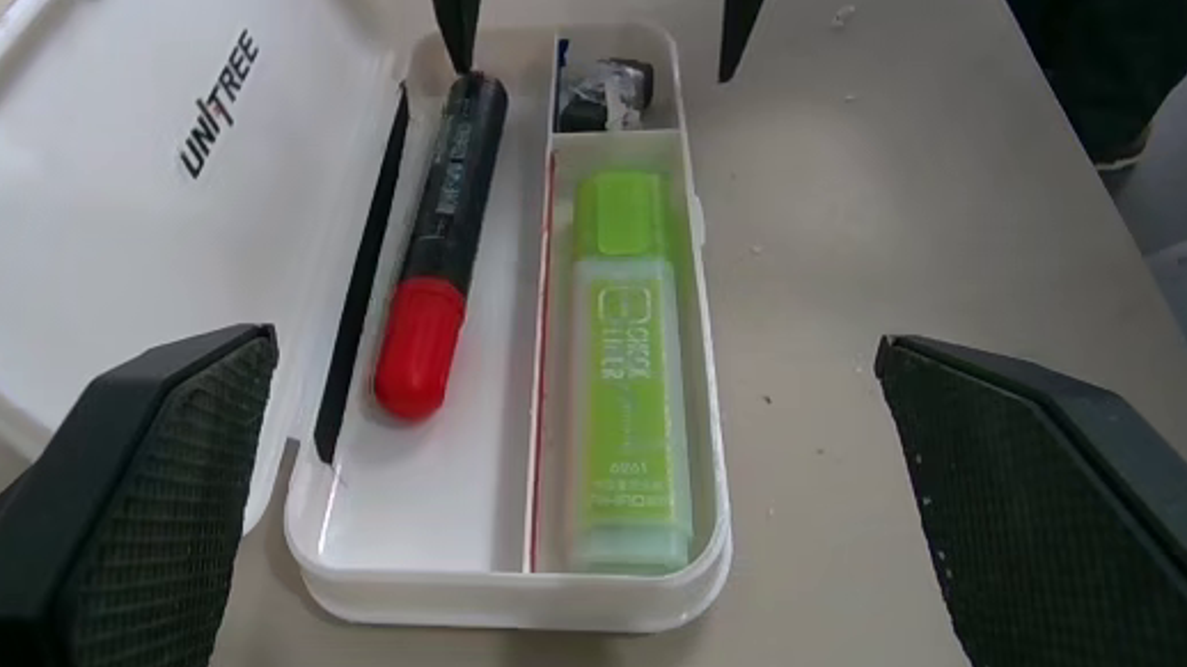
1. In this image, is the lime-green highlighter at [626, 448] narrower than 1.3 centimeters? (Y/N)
N.
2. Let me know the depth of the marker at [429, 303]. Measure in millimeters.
211 millimeters.
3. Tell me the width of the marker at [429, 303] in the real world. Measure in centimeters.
1.6 centimeters.
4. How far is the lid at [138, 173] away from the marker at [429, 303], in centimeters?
7.0 centimeters.
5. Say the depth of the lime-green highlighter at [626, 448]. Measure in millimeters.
180 millimeters.
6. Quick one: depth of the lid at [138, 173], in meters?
0.173 meters.
